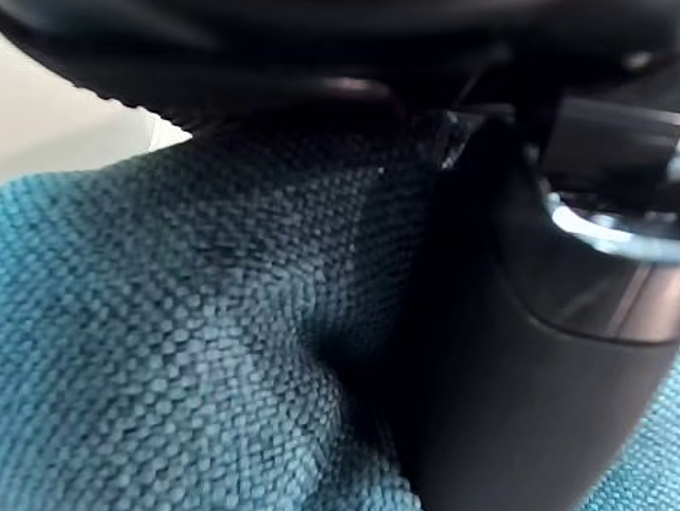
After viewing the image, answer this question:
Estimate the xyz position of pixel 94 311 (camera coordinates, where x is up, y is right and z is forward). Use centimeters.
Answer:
(-0.7, -2.9, 5.3)

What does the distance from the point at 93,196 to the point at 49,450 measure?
3.1 cm

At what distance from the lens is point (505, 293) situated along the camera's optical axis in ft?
0.163

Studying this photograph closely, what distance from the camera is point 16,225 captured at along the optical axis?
57mm

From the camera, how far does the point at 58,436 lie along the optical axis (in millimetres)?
51

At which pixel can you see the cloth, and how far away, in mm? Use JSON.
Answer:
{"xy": [171, 414], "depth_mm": 51}

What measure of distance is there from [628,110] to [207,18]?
1.96 inches

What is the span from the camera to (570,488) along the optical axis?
0.055 metres

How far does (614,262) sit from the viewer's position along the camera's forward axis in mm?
46

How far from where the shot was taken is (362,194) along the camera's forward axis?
0.191 ft

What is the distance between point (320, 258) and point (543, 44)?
0.037 metres

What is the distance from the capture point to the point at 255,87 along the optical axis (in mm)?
56

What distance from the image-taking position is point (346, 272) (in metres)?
0.057

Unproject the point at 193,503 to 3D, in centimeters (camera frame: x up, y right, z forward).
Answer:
(-2.8, -1.7, 5.0)

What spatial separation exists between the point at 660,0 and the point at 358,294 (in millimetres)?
47
